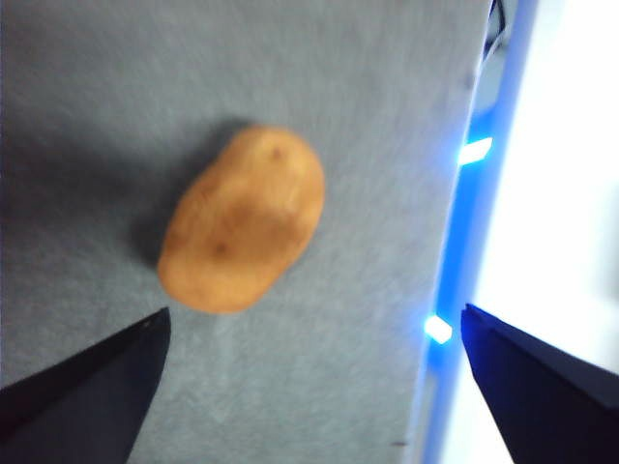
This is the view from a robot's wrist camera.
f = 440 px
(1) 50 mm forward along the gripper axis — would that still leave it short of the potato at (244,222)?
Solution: Yes.
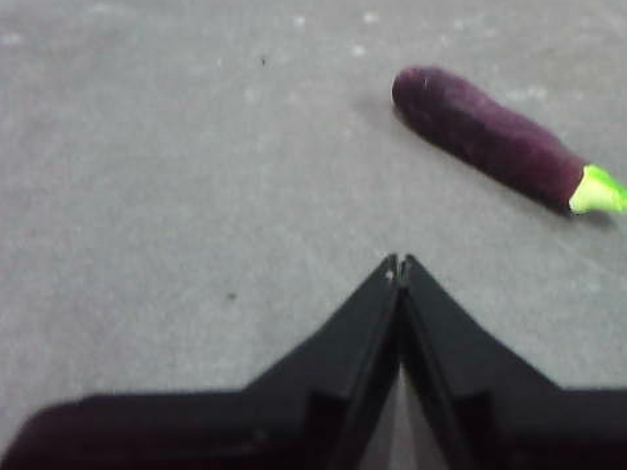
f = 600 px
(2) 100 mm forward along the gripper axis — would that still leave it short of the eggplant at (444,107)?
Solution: Yes.
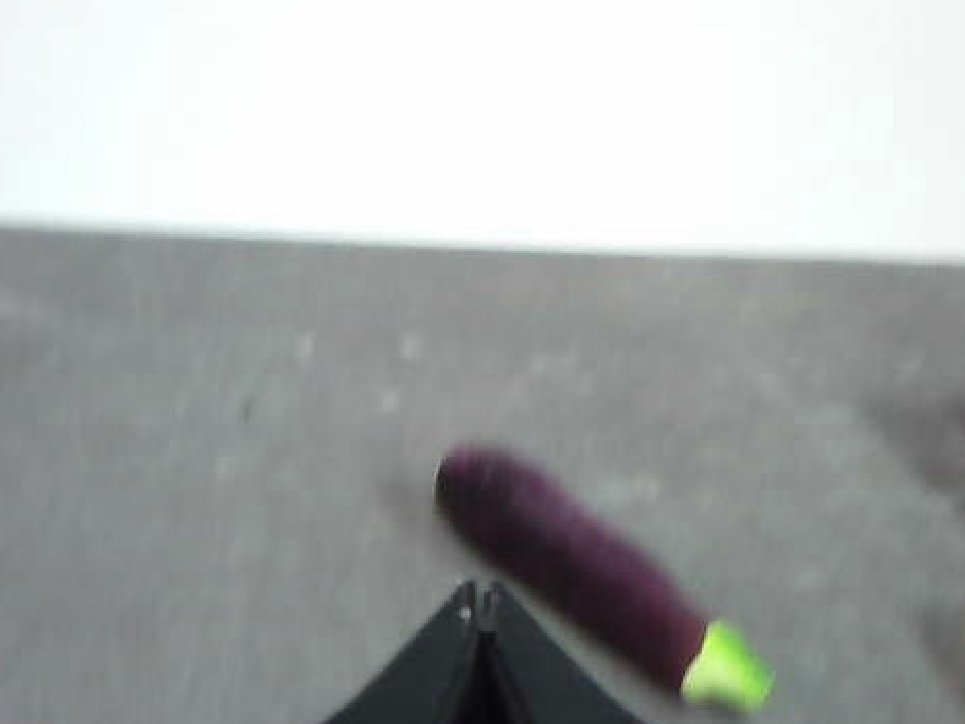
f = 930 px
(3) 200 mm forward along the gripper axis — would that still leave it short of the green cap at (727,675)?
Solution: No.
